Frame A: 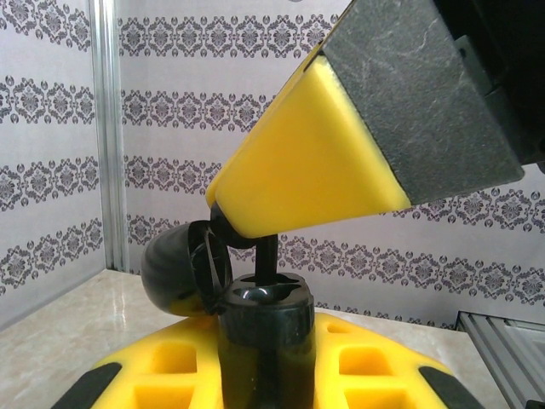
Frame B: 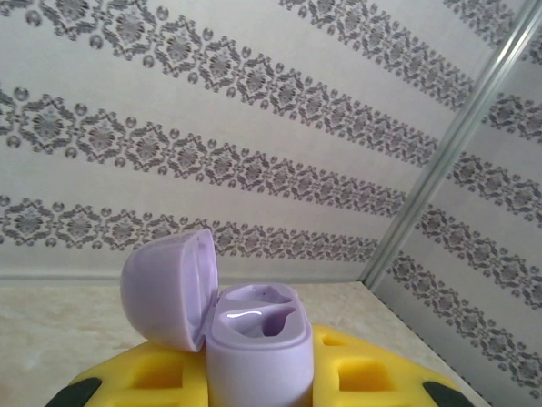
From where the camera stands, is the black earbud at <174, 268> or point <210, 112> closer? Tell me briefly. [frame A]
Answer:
The black earbud at <174, 268> is closer to the camera.
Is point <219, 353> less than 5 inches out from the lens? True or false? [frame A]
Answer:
True
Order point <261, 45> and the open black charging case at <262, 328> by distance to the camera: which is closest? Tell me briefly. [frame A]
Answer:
Going with the open black charging case at <262, 328>.
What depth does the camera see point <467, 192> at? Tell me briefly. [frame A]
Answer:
The camera is 2.7 inches from point <467, 192>.
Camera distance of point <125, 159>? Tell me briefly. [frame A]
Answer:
Maybe 28.4 inches.
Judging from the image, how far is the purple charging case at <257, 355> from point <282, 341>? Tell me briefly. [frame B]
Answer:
approx 0.2 inches
